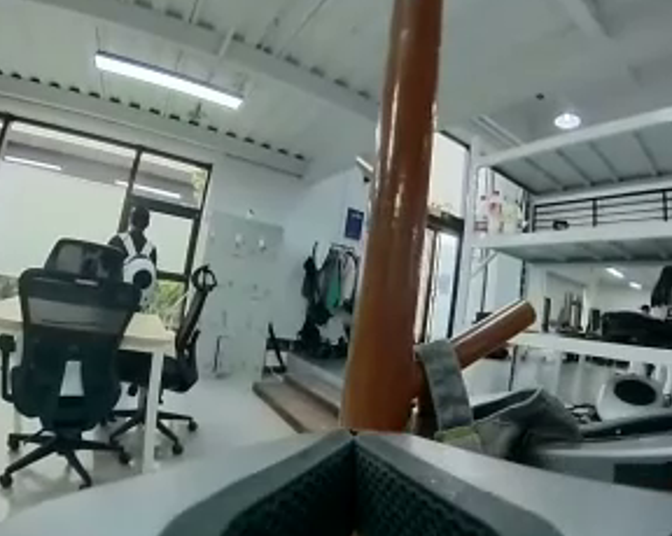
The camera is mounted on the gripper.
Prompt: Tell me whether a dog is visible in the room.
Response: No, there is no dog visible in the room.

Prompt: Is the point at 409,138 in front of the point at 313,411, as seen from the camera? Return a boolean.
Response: True

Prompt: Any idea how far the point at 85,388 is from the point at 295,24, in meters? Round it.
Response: 2.5 metres.

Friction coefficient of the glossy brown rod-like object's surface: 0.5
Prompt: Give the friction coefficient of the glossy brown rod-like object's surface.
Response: It is 0.5.

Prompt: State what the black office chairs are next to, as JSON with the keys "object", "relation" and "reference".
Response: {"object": "black office chairs", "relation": "next to", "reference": "table"}

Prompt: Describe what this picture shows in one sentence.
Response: A bright workshop or office seen past a gripper, with a glossy brown rod-like object up close, black office chairs at a table, clothes hanging by the wall and white shelving on the right.

